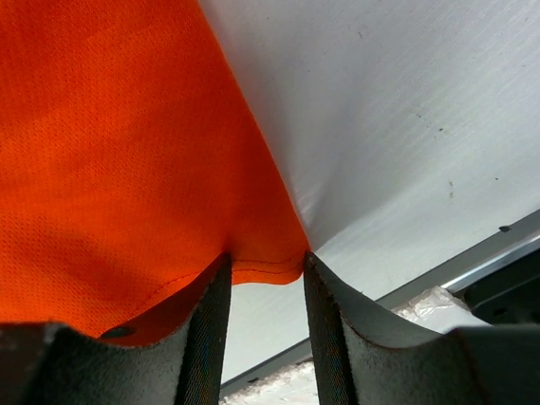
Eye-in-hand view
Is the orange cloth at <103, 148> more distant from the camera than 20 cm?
no
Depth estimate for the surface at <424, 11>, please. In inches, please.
3.5 in
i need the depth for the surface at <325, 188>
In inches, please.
5.0 in
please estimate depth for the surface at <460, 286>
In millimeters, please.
168 mm
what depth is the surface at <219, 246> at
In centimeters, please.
14.1 cm
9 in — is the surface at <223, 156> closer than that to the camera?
yes
